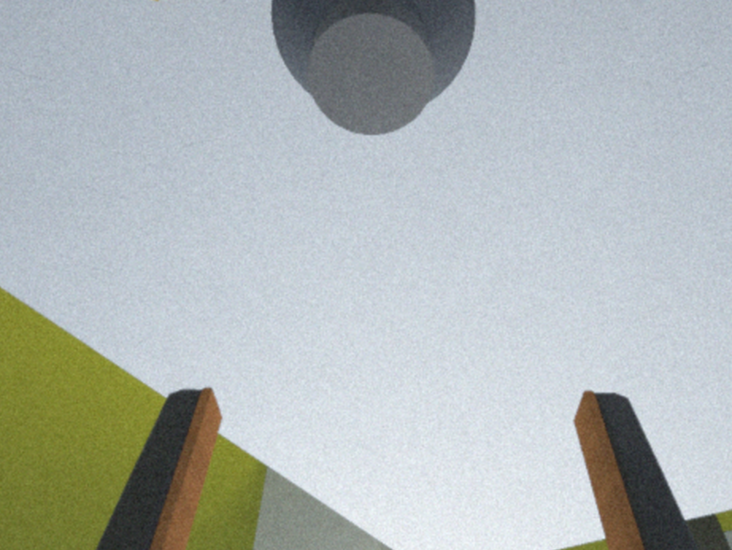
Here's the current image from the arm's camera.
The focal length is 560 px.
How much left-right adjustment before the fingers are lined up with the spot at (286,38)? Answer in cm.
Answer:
3.1 centimeters left
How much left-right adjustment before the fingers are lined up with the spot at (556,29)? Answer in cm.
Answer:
6.8 centimeters right
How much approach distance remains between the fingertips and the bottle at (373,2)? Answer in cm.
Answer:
about 7.1 centimeters
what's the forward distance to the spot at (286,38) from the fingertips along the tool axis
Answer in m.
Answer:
about 0.092 meters
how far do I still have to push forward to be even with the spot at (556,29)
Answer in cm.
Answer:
about 18.3 centimeters
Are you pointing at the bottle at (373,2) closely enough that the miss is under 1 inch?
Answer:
no
